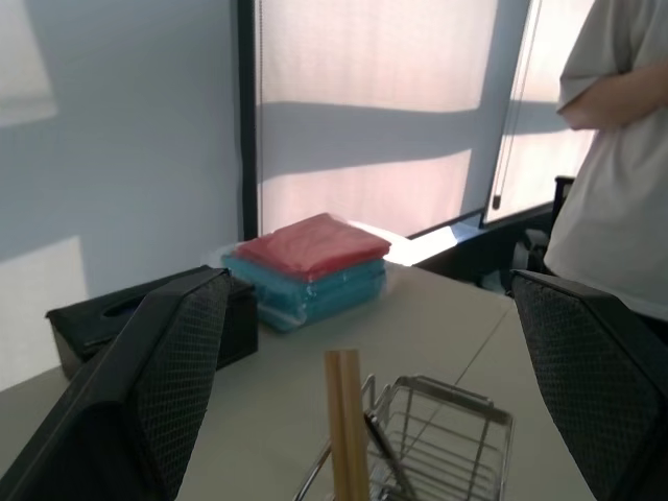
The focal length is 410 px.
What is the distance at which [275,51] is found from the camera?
86.0cm

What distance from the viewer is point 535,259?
1146mm

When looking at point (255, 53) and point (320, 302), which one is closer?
point (320, 302)

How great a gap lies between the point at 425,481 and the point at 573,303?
33.2cm

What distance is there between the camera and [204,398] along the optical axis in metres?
0.08

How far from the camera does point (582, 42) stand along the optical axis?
2.414 feet

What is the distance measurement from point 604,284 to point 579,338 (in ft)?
2.85

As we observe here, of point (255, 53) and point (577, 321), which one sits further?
point (255, 53)

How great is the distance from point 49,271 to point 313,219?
1.425ft

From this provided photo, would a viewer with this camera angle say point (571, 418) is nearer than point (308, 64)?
Yes

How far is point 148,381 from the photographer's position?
2.41 inches

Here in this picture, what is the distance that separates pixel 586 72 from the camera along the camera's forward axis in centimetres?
74.6

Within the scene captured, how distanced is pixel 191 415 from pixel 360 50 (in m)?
1.08

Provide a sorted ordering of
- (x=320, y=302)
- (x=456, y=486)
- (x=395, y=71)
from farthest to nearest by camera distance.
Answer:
(x=395, y=71), (x=320, y=302), (x=456, y=486)

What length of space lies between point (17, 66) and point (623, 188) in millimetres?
1000

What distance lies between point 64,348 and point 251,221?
0.57 m

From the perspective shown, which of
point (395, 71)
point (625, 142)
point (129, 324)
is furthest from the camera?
point (395, 71)

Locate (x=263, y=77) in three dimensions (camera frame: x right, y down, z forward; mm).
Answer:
(-144, -374, 867)

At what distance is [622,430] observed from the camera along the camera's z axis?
0.06 metres

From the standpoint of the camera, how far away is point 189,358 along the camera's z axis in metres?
0.07

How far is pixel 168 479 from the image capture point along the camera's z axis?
0.07m

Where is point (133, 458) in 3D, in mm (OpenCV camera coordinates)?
(-30, 31, 61)

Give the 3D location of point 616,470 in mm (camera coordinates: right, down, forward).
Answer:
(46, 35, 66)
